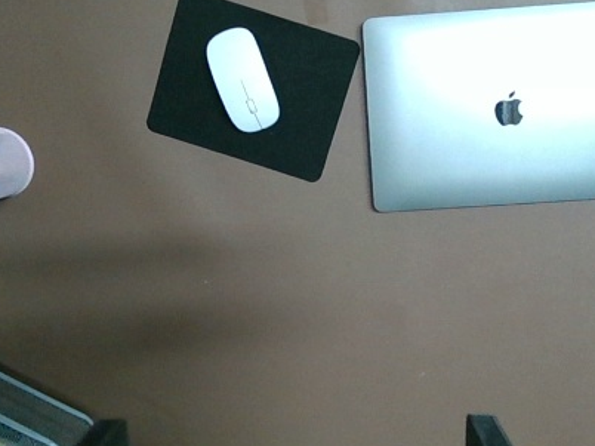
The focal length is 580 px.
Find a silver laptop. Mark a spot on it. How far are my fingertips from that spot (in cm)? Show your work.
Where the fingertips would meet: pixel (300, 429), depth ≈ 16.4 cm
Silver laptop: pixel (501, 105), depth ≈ 62.1 cm
Ahead = object depth - fingertip depth = 62.1 - 16.4 = 45.7 cm
Right of the fingertips ≈ 18.9 cm
Down from the fingertips ≈ -17.8 cm
Straight-line distance = √(ahead² + right² + down²) = √(45.7² + 18.9² + (-17.8)²) = 52.6 cm
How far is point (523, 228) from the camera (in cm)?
64.8
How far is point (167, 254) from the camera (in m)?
0.673
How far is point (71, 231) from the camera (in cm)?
67.5
